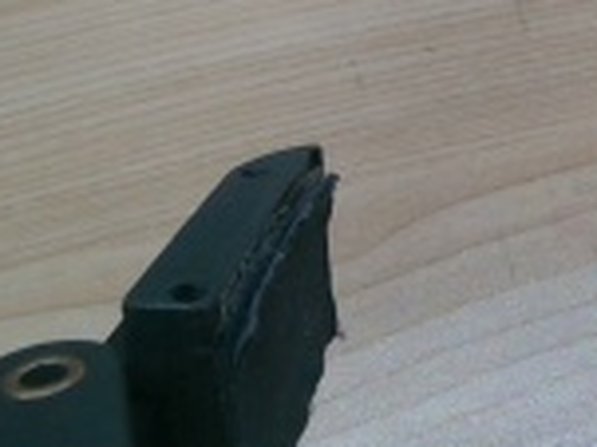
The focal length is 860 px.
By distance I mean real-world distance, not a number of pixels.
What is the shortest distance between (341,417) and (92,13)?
0.421ft

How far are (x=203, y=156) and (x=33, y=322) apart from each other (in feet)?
0.165

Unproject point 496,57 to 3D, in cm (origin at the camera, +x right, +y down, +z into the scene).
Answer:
(4.8, -4.0, 20.1)

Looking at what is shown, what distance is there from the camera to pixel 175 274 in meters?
0.078

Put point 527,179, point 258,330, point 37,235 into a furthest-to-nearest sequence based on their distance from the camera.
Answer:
1. point 37,235
2. point 527,179
3. point 258,330

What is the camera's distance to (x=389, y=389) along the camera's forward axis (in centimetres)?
17.4

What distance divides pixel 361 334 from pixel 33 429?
11.9cm

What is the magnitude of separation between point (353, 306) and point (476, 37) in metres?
0.074

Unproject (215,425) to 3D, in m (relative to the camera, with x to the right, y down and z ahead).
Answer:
(-0.006, 0.016, 0.075)

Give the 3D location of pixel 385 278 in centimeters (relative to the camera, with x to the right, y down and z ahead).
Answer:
(1.9, 1.2, 18.5)

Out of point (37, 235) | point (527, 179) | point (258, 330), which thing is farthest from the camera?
point (37, 235)

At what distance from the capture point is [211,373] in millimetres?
73

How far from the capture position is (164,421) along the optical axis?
0.076 metres

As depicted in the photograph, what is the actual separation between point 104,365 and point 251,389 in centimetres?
1.3

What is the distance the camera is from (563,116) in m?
0.190

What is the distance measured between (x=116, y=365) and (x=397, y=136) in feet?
0.443

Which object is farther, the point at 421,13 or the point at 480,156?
the point at 421,13

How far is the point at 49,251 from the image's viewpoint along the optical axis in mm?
208

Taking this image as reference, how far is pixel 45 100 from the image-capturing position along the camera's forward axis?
227mm

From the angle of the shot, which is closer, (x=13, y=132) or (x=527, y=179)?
(x=527, y=179)

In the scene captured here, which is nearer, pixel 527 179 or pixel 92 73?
pixel 527 179

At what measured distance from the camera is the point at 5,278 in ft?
0.681

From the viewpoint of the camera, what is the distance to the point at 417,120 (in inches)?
7.84
